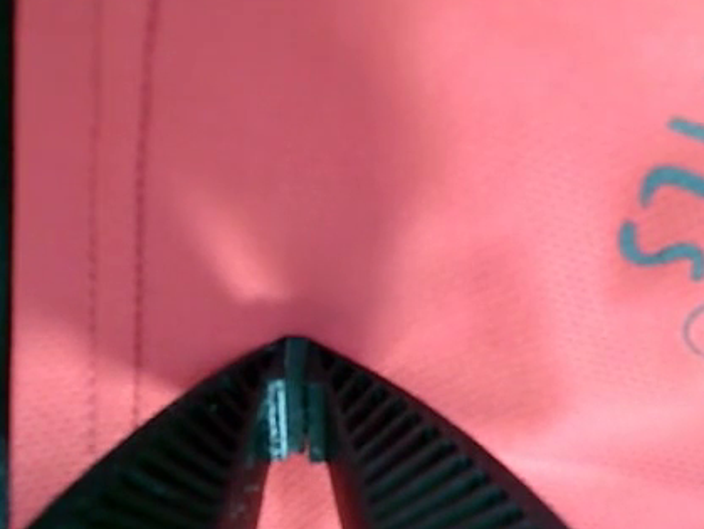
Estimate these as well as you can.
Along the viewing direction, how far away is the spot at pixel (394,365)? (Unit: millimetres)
128 mm

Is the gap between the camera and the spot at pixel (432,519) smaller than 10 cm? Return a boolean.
True

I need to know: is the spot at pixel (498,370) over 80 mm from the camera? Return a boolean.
True

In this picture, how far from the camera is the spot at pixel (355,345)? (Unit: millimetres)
126 mm

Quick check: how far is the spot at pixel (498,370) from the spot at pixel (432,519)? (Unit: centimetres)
5 cm

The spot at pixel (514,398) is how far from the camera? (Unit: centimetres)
13 cm

